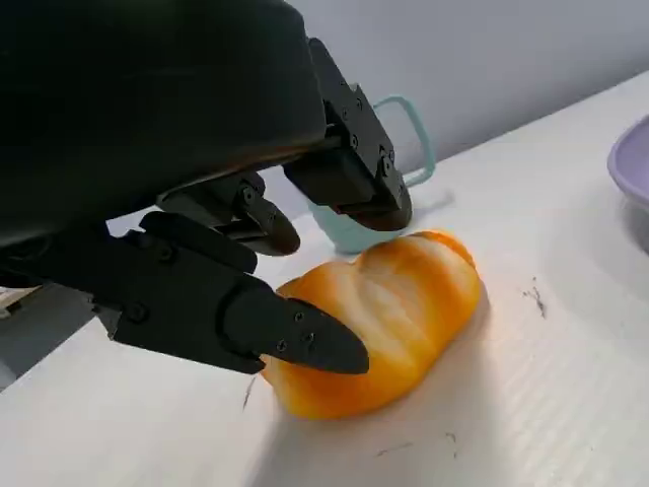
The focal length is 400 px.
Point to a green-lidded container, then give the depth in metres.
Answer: no green-lidded container in this image
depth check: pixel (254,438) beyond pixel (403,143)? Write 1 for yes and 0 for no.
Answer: 0
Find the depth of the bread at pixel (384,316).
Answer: about 0.138 metres
